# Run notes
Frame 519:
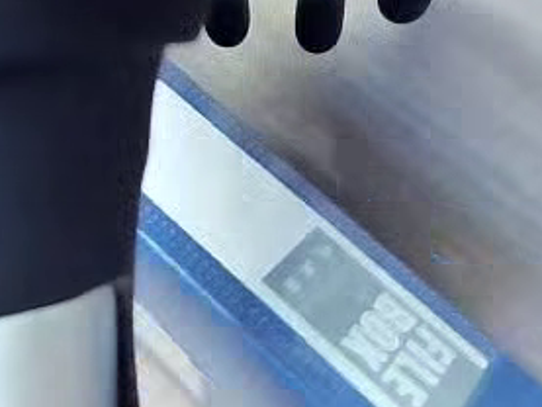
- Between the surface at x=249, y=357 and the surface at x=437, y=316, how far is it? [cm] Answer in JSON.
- {"result_cm": 4.0}
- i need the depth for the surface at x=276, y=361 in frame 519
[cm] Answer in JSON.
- {"result_cm": 11.7}
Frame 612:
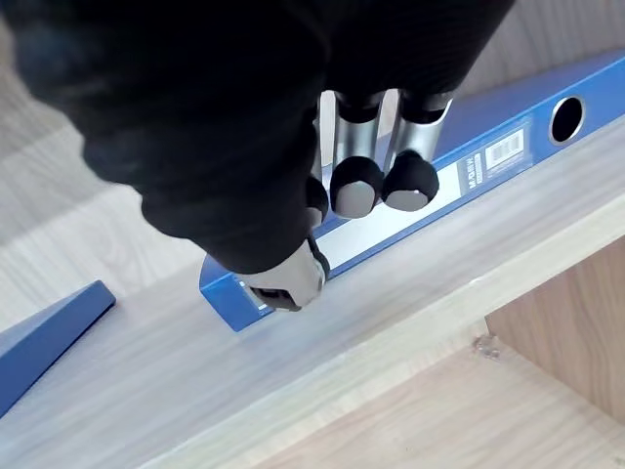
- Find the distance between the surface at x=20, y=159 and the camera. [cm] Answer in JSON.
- {"result_cm": 31.9}
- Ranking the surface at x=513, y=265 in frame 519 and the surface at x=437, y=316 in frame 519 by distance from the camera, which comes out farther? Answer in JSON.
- {"result": "surface at x=513, y=265 in frame 519"}
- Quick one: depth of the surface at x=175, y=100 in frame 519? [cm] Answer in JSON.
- {"result_cm": 13.8}
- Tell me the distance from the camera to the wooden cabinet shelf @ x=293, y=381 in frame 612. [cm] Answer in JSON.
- {"result_cm": 12.7}
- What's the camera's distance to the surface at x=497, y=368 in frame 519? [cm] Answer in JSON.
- {"result_cm": 12.3}
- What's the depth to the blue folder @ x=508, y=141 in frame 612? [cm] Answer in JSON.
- {"result_cm": 18.6}
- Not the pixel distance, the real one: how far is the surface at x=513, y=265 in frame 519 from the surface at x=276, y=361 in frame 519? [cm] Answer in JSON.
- {"result_cm": 10.4}
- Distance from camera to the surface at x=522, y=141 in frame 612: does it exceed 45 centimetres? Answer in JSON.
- {"result": false}
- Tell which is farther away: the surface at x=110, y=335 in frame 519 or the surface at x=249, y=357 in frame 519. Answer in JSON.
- {"result": "surface at x=249, y=357 in frame 519"}
